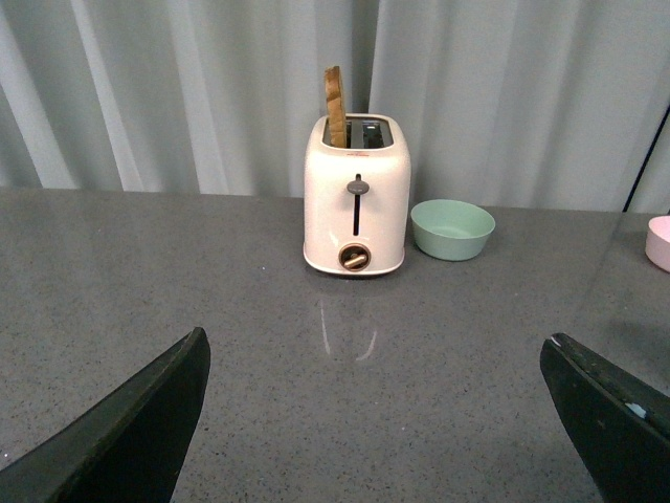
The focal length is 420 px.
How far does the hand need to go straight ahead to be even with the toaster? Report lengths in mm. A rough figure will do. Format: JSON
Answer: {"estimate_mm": 353}
